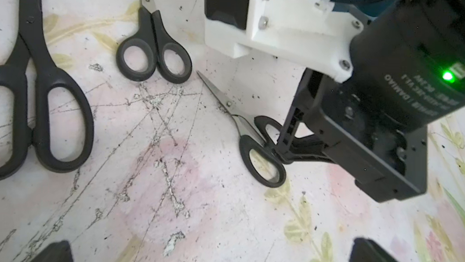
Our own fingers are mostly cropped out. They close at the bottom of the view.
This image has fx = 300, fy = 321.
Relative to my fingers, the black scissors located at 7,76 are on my left.
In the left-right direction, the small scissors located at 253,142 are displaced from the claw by 3.8 centimetres to the right.
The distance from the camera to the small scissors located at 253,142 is 26.3 centimetres.
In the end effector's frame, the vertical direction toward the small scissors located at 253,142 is down.
